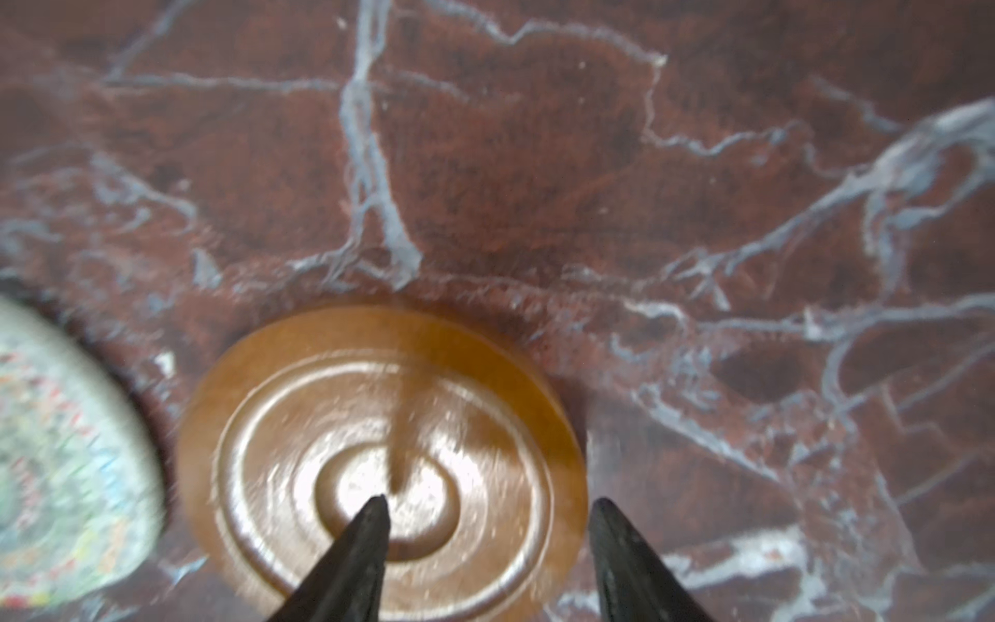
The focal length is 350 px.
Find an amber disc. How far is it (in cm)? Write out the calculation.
Location: (376, 430)
Endpoints: (177, 463), (583, 463)
Size in the image = 583 - 177 = 406 px
Physical size ≈ 10.7 cm
Depth = focal length · physical size / size in the image = 350 · 10.7 / 406 = 9.2 cm
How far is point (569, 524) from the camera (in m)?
0.10
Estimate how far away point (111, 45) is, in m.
0.07
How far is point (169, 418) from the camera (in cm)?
10.0
